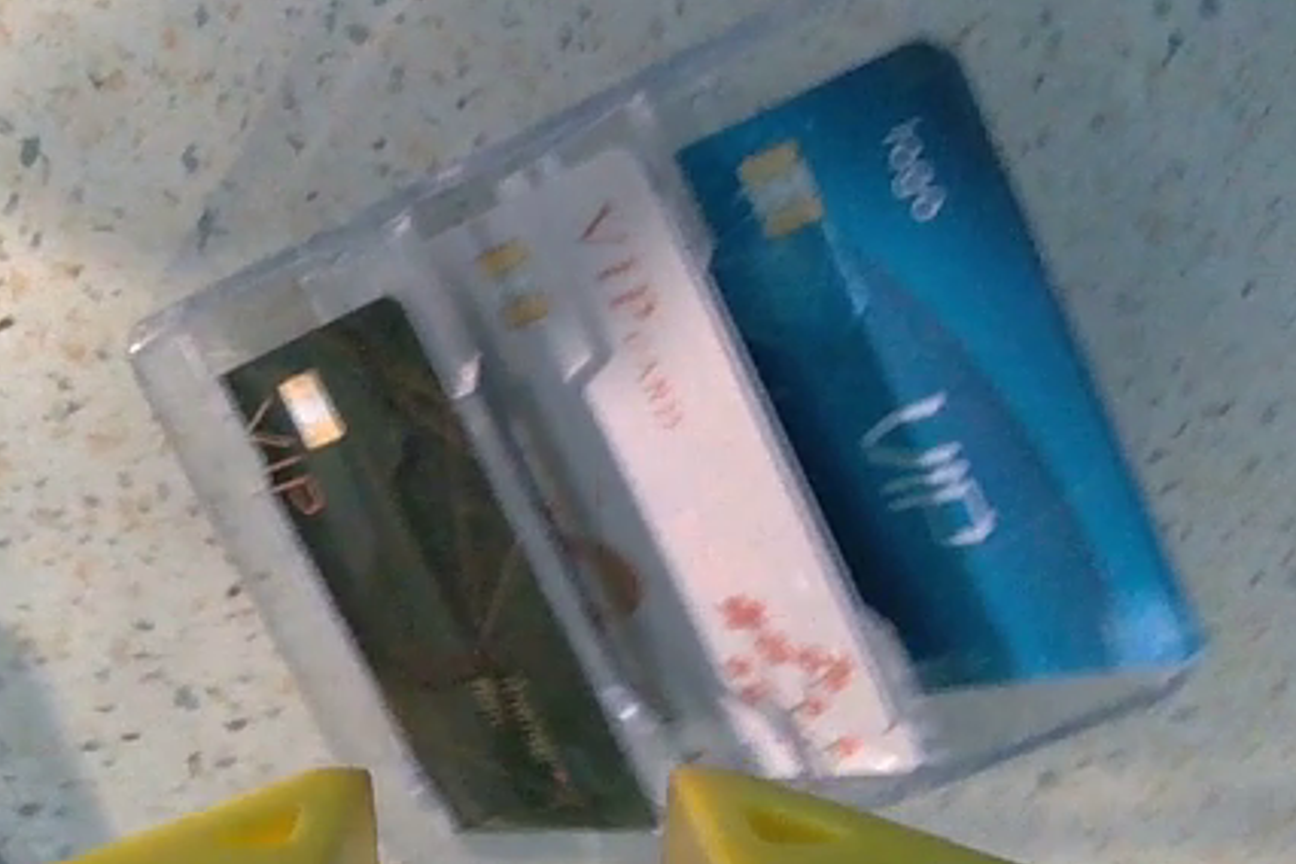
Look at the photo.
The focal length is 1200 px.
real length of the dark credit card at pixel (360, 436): 3 in.
